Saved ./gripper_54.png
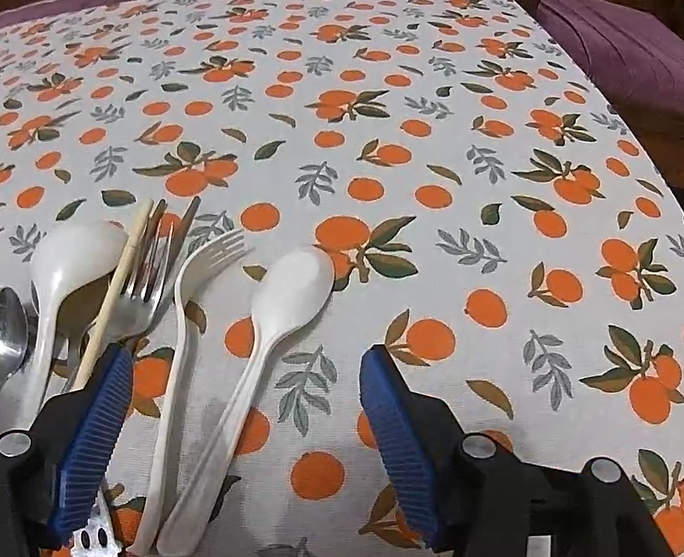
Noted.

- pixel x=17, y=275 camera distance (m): 0.208
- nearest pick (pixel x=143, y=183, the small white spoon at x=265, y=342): small white spoon at x=265, y=342
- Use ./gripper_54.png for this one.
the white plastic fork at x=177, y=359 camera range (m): 0.183
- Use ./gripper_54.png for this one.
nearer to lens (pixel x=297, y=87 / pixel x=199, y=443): pixel x=199, y=443
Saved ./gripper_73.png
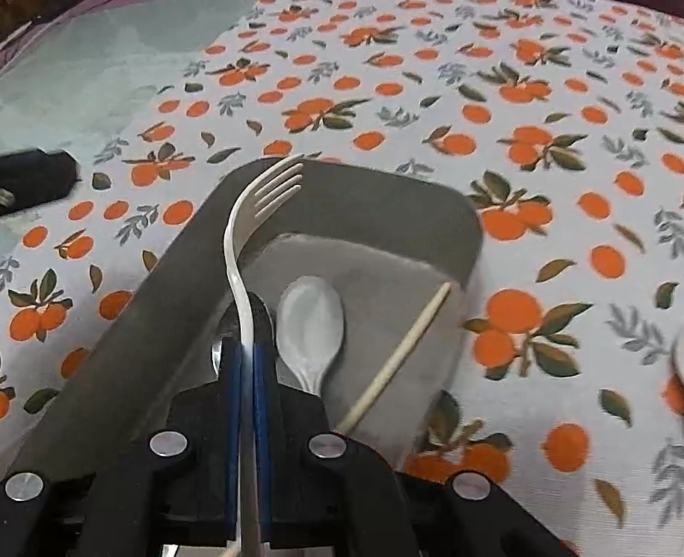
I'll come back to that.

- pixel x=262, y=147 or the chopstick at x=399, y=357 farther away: pixel x=262, y=147
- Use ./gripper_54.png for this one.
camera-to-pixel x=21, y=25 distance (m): 0.489
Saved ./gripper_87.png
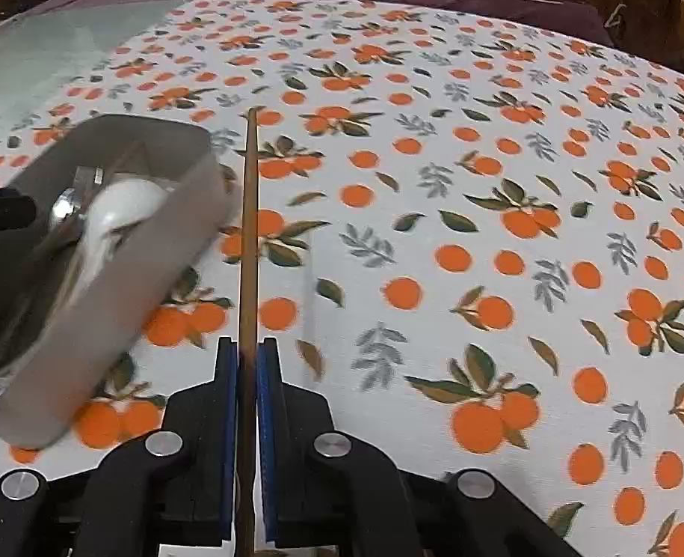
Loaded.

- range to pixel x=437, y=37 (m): 0.479
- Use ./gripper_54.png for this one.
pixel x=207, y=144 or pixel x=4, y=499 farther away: pixel x=207, y=144
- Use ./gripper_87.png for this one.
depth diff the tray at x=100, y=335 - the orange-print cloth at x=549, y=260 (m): -0.066
